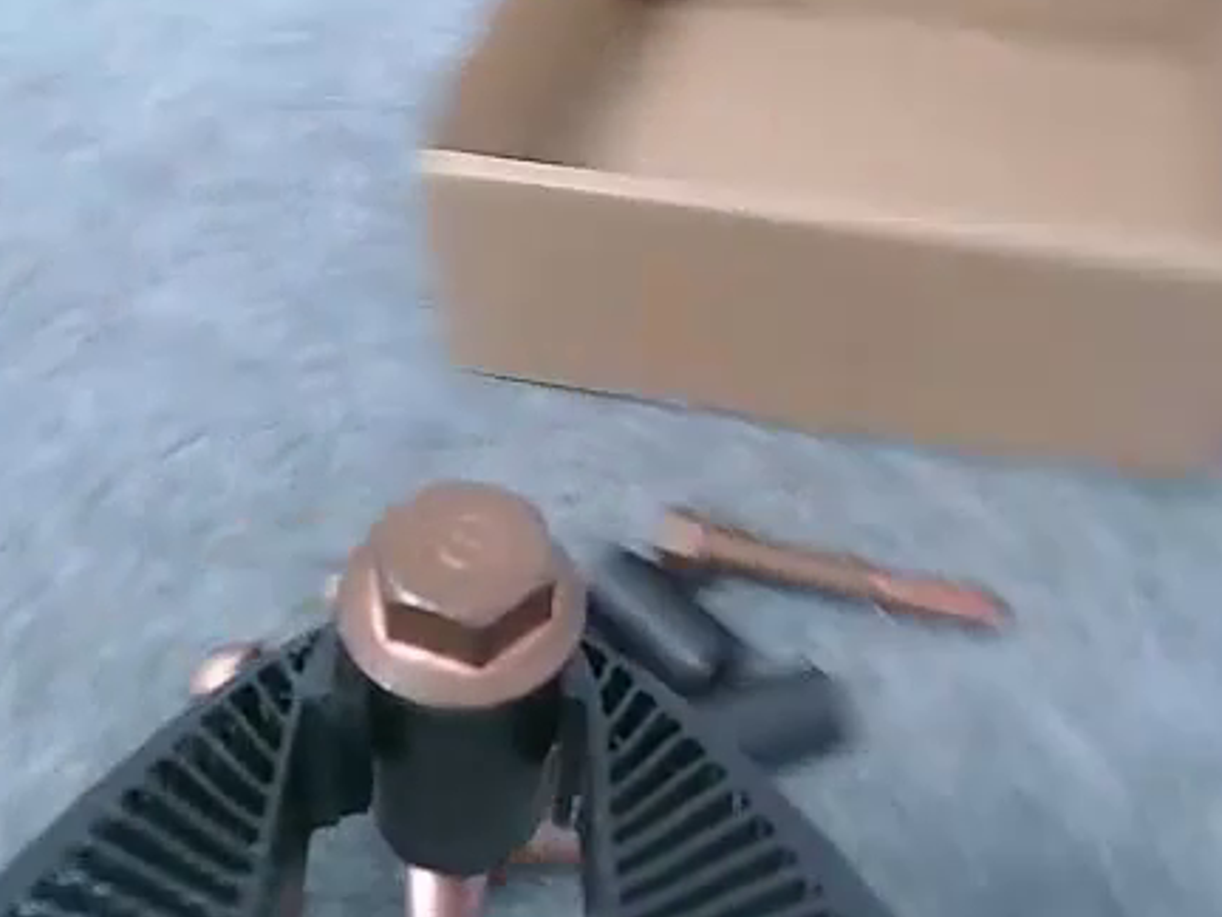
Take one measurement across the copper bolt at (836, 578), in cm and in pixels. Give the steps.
Real size ≈ 7.6 cm
Opposite edges: (657, 533), (1005, 622)
Apparent size = √((1005 − 657)² + (622 − 533)²) = 359 px
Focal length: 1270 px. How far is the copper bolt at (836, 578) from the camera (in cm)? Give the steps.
Distance from the camera = focal length × real size / apparent size = 1270 × 7.6 / 359 = 26.9 cm
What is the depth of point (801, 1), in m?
0.422
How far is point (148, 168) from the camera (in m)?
0.401
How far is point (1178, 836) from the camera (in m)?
0.242
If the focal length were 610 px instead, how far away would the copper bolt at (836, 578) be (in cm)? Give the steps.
Distance from the camera = focal length × real size / apparent size = 610 × 7.6 / 359 = 12.9 cm
